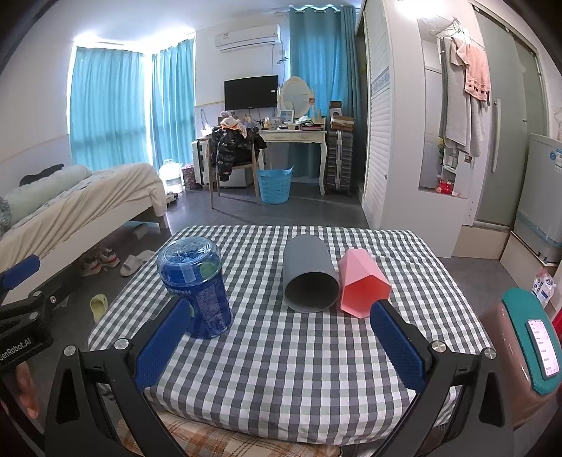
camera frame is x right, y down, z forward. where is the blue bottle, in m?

[-0.085, 0.027, 0.189]

